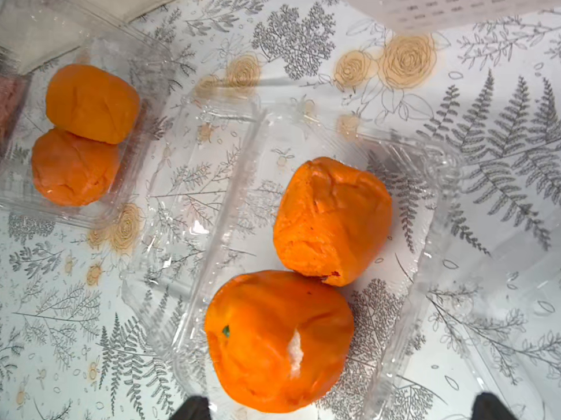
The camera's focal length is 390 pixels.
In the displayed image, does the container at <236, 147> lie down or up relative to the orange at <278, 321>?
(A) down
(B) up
B

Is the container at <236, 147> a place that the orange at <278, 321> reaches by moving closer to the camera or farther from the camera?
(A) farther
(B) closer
A

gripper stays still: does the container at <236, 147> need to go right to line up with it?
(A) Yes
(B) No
A

